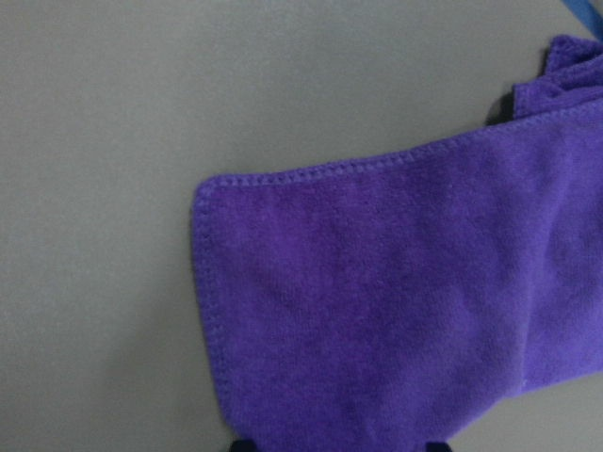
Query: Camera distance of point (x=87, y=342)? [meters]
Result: 0.139
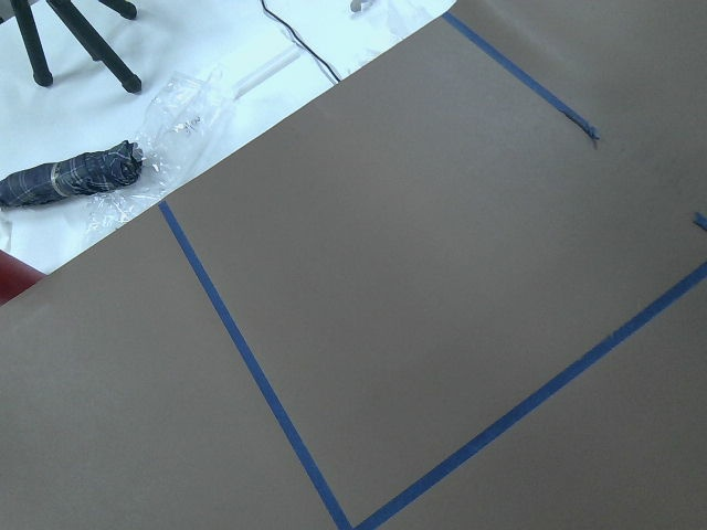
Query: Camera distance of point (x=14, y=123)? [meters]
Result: 0.842
